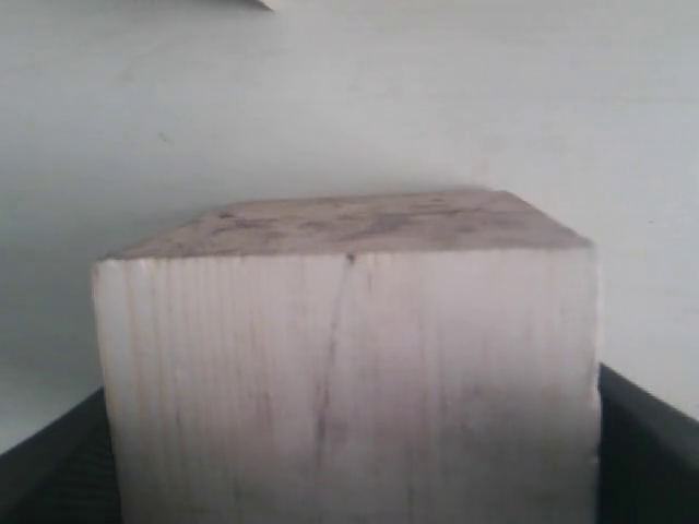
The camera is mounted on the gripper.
Question: How far sideways, vertically and forward or back is the largest cube at (375, 359) from the tool tip?
Answer: 0.2 centimeters right / 3.3 centimeters up / 3.7 centimeters back

